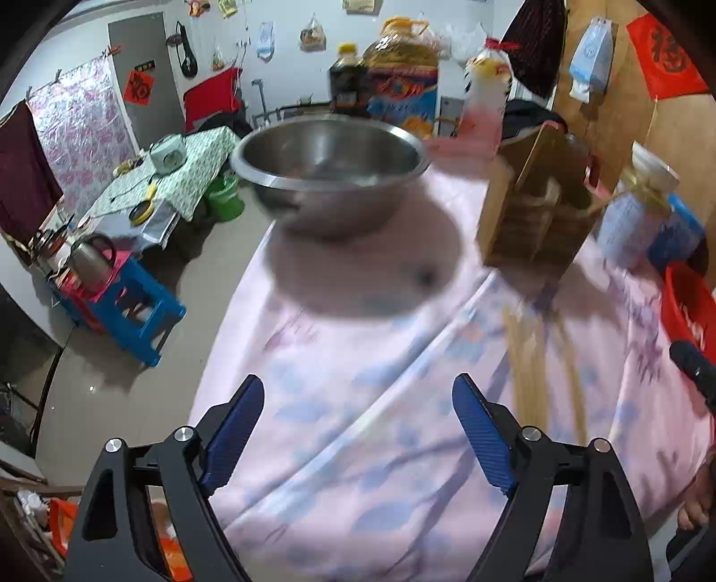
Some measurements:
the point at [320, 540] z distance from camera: 16 cm
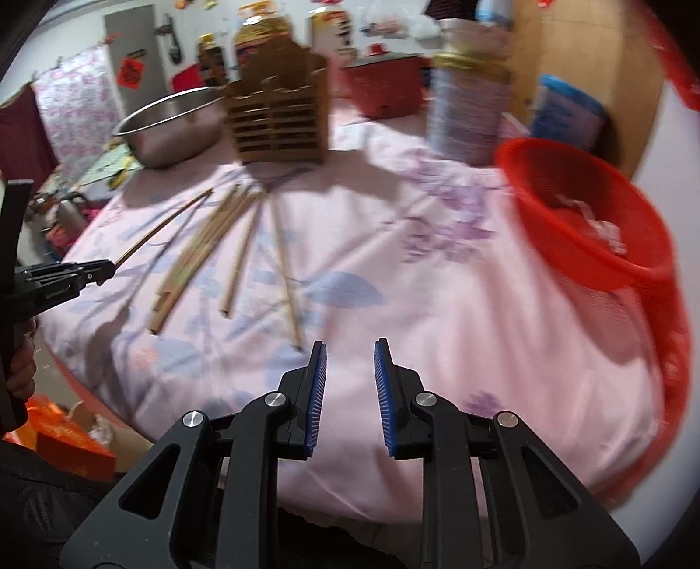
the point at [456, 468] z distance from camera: 5 cm
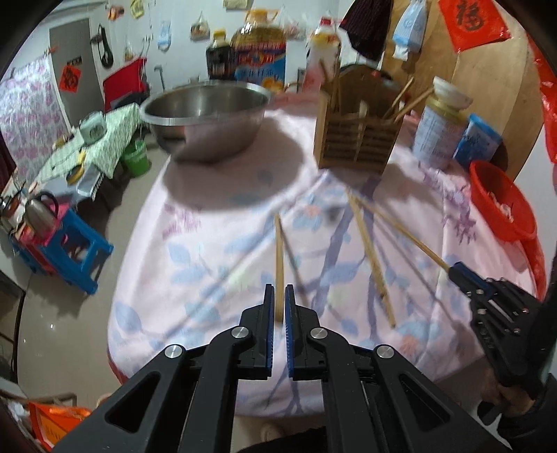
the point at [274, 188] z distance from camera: 35 cm
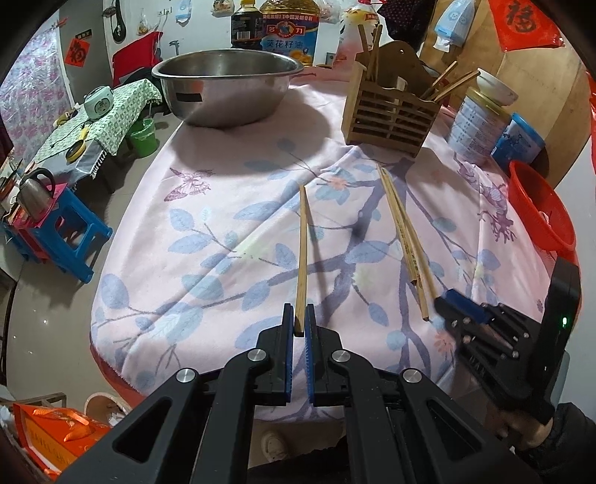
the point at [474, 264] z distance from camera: 25 cm
